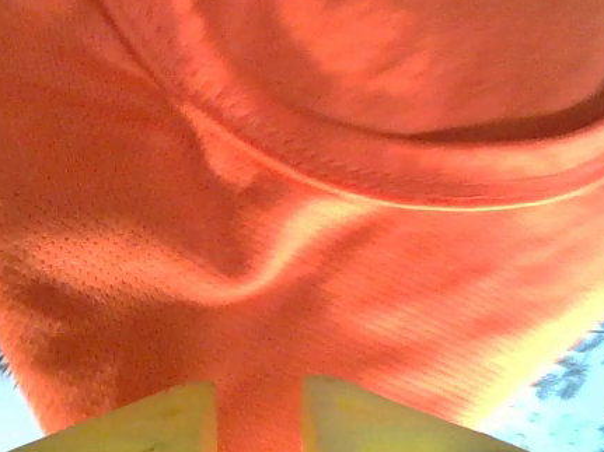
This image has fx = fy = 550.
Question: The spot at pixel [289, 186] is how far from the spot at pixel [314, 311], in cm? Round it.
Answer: 3 cm.

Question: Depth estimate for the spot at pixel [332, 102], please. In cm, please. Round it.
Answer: 12 cm.

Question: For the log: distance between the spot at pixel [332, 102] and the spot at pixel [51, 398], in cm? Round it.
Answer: 9 cm.

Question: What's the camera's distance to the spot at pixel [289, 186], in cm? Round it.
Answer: 12 cm.

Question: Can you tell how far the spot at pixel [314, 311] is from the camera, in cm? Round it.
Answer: 12 cm.

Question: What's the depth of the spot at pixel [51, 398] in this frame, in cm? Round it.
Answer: 10 cm.

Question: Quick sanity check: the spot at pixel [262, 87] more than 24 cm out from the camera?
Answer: No.

